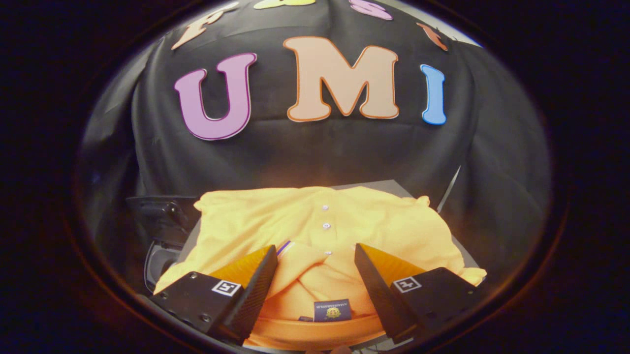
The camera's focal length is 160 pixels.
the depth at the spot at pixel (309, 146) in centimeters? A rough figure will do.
Approx. 46 centimetres.
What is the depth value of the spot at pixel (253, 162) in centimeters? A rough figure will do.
Approx. 47 centimetres.
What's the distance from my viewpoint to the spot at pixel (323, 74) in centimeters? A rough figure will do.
Approx. 32 centimetres.
